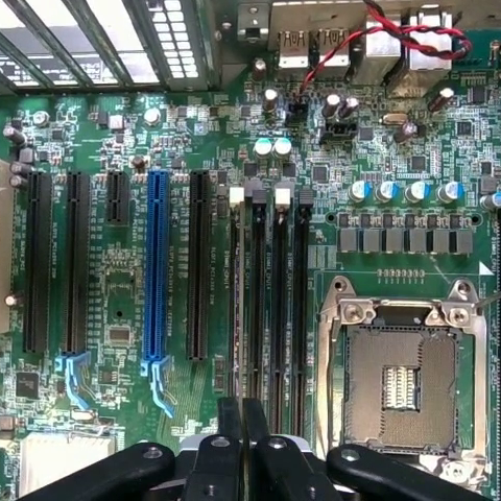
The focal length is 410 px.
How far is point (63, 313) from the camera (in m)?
0.21
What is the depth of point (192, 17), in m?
0.15
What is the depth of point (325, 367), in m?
0.19
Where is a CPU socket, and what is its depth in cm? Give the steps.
Position in the image: (402, 376)
Endpoints: (316, 381), (486, 384)
Span in the image = sqrt((486 - 316)**2 + (384 - 381)**2) = 170 px
Real span ~ 7.8 cm
Depth = focal length * real span / span in the image = 410 * 7.8 / 170 = 18.8 cm
